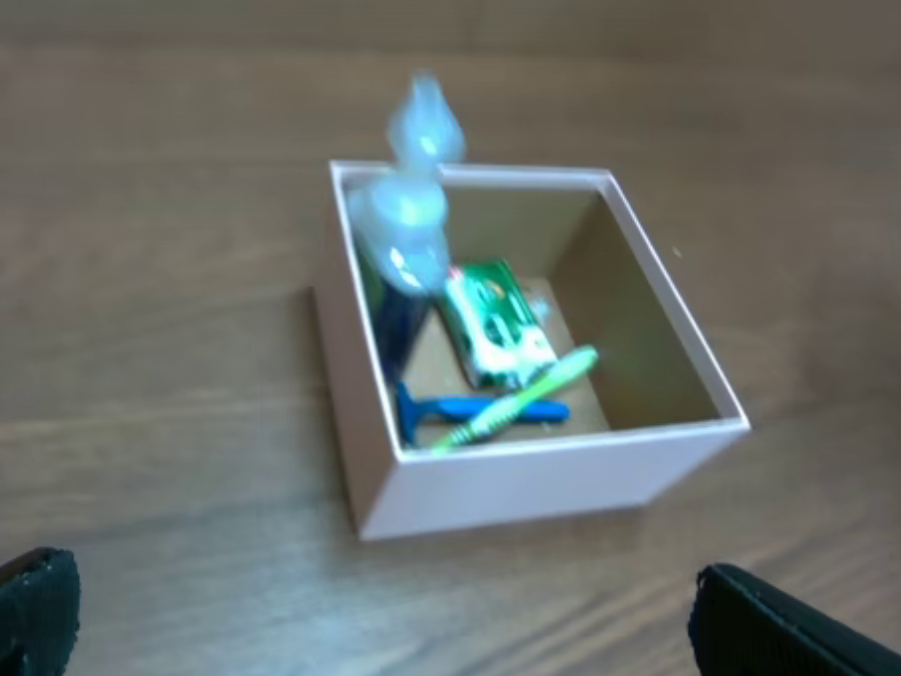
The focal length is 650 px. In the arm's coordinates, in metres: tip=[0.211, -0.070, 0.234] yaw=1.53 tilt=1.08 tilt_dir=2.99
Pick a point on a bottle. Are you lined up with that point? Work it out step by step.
Bottle: at (400, 199)
Going straight down, the gripper lands: below the image
Error right in the image: about 0.034 m
Error up in the image: about 0.220 m
Image right, in the arm's axes = (cos(yaw), sin(yaw)) = (cos(1.53), sin(1.53)) = (0.041, 0.999)
Image up, in the arm's axes = (-sin(yaw), cos(yaw)) = (-0.999, 0.041)
Move = error right * image right + error up * image up = 0.034 * (0.041, 0.999) + 0.220 * (-0.999, 0.041) = (-0.218, 0.043) m
New position = tip + move = (0.211, -0.070) + (-0.218, 0.043) = (-0.007, -0.027) m
Distance to move = sqrt((-0.218)^2 + 0.043^2) = 0.222 m
Lined up (within 0.02 m)? 0.222 >= 0.02, so no
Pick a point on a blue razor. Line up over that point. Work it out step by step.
Blue razor: at (456, 408)
Going straight down, the gripper lands: below the image
Error right in the image: about 0.096 m
Error up in the image: about 0.175 m
Image right, in the arm's axes = (cos(yaw), sin(yaw)) = (cos(1.53), sin(1.53)) = (0.041, 0.999)
Image up, in the arm's axes = (-sin(yaw), cos(yaw)) = (-0.999, 0.041)
Move = error right * image right + error up * image up = 0.096 * (0.041, 0.999) + 0.175 * (-0.999, 0.041) = (-0.171, 0.103) m
New position = tip + move = (0.211, -0.070) + (-0.171, 0.103) = (0.040, 0.033) m
Distance to move = sqrt((-0.171)^2 + 0.103^2) = 0.200 m
Lined up before the move (within 0.02 m)? 0.200 >= 0.02, so no
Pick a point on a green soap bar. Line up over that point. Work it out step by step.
Green soap bar: at (506, 350)
Going straight down, the gripper lands: below the image
Error right in the image: about 0.126 m
Error up in the image: about 0.213 m
Image right, in the arm's axes = (cos(yaw), sin(yaw)) = (cos(1.53), sin(1.53)) = (0.041, 0.999)
Image up, in the arm's axes = (-sin(yaw), cos(yaw)) = (-0.999, 0.041)
Move = error right * image right + error up * image up = 0.126 * (0.041, 0.999) + 0.213 * (-0.999, 0.041) = (-0.208, 0.135) m
New position = tip + move = (0.211, -0.070) + (-0.208, 0.135) = (0.003, 0.065) m
Distance to move = sqrt((-0.208)^2 + 0.135^2) = 0.248 m
Lined up before the move (within 0.02 m)? 0.248 >= 0.02, so no
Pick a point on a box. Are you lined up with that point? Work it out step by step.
Box: at (545, 217)
Going straight down, the gripper lands: below the image
Error right in the image: about 0.150 m
Error up in the image: about 0.299 m
Image right, in the arm's axes = (cos(yaw), sin(yaw)) = (cos(1.53), sin(1.53)) = (0.041, 0.999)
Image up, in the arm's axes = (-sin(yaw), cos(yaw)) = (-0.999, 0.041)
Move = error right * image right + error up * image up = 0.150 * (0.041, 0.999) + 0.299 * (-0.999, 0.041) = (-0.293, 0.162) m
New position = tip + move = (0.211, -0.070) + (-0.293, 0.162) = (-0.082, 0.092) m
Distance to move = sqrt((-0.293)^2 + 0.162^2) = 0.335 m
Lined up (within 0.02 m)? 0.335 >= 0.02, so no
